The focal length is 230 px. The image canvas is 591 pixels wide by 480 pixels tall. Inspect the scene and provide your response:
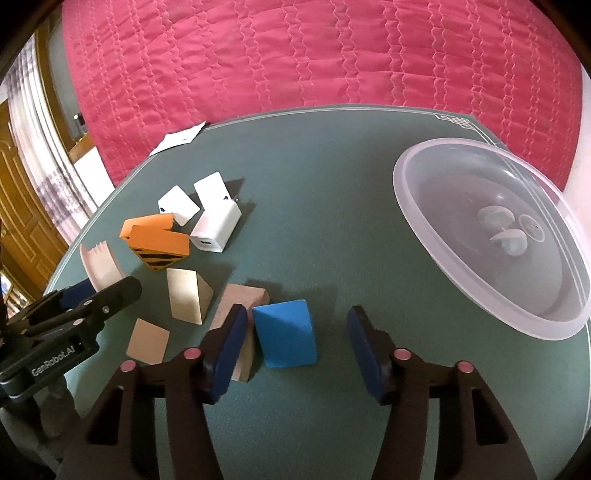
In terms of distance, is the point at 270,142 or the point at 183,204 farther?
the point at 270,142

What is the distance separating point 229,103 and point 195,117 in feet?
0.360

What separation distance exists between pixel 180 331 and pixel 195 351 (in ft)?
0.270

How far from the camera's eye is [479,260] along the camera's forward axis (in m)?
0.131

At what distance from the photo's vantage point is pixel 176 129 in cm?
49.7

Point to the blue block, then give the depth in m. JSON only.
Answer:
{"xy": [285, 333], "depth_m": 0.111}

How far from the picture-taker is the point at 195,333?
13.7 cm

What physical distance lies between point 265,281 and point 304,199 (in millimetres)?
91

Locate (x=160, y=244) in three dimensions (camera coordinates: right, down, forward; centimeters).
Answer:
(-11.8, -0.5, 17.3)

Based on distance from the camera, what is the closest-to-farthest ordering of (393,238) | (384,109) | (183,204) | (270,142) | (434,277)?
1. (434,277)
2. (393,238)
3. (183,204)
4. (270,142)
5. (384,109)

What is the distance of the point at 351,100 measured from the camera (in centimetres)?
40.2

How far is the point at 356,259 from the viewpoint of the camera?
0.155 meters

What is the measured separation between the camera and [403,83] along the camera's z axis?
0.342 metres

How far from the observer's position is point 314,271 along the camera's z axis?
155 mm

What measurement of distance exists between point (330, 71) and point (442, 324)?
19.14 inches

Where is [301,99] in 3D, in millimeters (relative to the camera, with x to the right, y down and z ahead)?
(12, -330, 420)

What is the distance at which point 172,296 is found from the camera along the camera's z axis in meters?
0.143

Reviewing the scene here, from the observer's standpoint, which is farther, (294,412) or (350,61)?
(350,61)

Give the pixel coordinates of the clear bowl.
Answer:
(487, 236)
